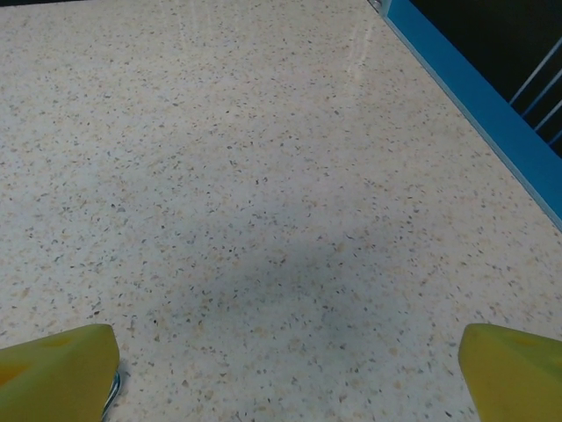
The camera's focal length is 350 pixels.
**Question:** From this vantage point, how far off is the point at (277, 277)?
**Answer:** About 212 millimetres.

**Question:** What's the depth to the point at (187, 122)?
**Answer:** About 277 millimetres.

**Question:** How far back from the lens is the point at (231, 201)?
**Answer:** About 239 millimetres.

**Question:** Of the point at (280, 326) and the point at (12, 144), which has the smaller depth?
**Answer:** The point at (280, 326).

